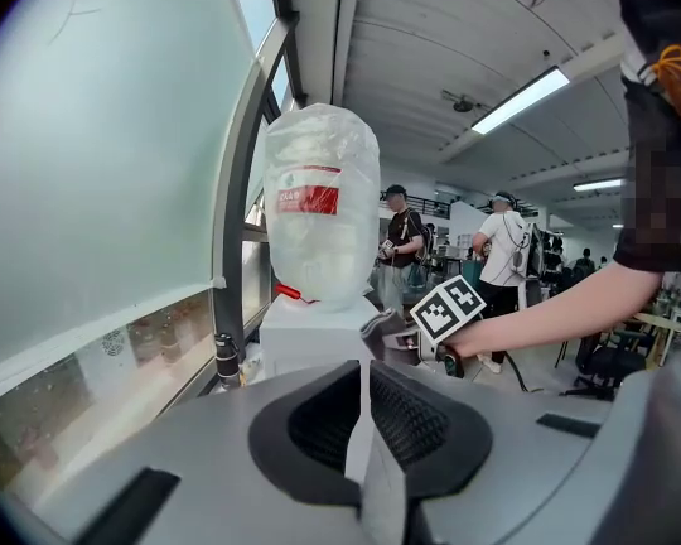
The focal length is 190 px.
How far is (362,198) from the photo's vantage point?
0.40m

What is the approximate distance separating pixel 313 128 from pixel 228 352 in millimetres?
818

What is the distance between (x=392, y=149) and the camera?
286.6 cm

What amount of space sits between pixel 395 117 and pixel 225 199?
251.3 centimetres

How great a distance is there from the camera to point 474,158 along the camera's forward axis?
8.131 feet

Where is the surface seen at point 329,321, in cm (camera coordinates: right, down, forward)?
(-2.4, 10.7, 41.6)

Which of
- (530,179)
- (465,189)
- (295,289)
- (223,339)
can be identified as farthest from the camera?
(465,189)

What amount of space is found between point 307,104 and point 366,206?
6.679 ft

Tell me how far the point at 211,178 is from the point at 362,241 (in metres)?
0.79

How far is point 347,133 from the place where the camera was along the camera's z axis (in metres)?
0.35

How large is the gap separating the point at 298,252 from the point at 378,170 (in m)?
0.28

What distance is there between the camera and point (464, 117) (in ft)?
5.58

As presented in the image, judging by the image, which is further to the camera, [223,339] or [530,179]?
[530,179]

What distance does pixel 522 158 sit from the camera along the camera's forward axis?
198.9 cm

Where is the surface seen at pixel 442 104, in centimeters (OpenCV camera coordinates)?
(115.2, -201.7, 160.3)

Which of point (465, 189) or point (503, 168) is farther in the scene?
point (465, 189)

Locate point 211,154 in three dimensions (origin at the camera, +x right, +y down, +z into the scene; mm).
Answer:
(-579, -504, 682)

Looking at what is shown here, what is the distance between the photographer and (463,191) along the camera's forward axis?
11.998ft

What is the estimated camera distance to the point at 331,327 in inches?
15.34

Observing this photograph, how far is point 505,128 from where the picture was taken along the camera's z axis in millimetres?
1558

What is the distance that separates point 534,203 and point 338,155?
5579mm

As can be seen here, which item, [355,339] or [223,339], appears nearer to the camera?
[355,339]

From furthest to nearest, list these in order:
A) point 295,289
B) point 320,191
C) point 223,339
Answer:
1. point 223,339
2. point 295,289
3. point 320,191
